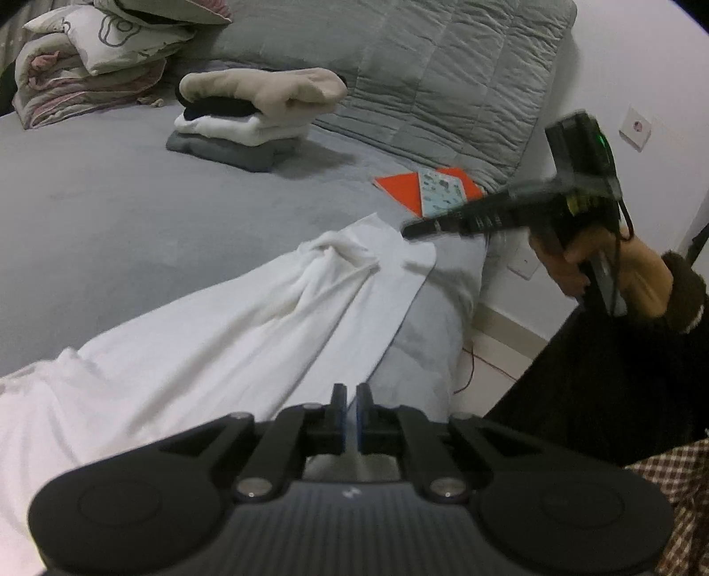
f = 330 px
### Estimate the camera's range to the spot at pixel 352,78. [inches]
24.3

### Estimate the camera's range to the spot at pixel 414,137. [inches]
25.1

### Estimate the camera's range to the spot at pixel 359,122. [inches]
25.8

